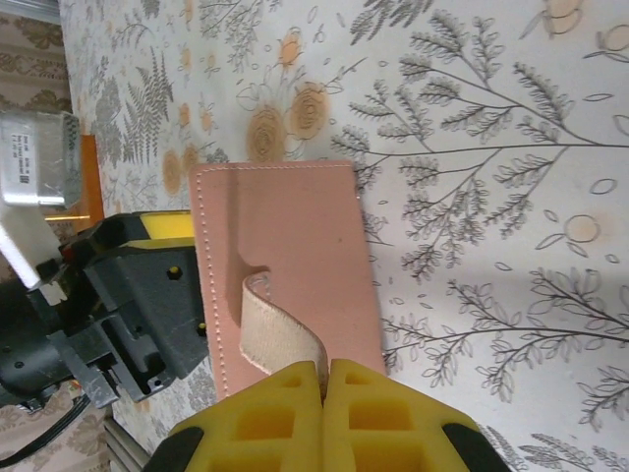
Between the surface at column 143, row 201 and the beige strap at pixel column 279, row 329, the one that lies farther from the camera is the surface at column 143, row 201.
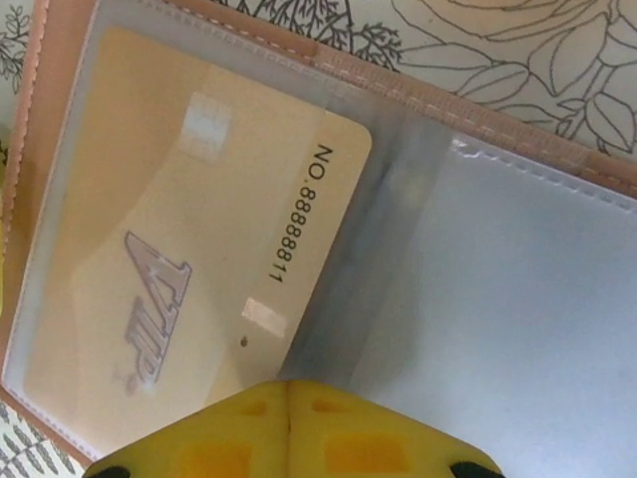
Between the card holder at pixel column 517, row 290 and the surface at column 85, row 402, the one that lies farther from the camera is the surface at column 85, row 402.
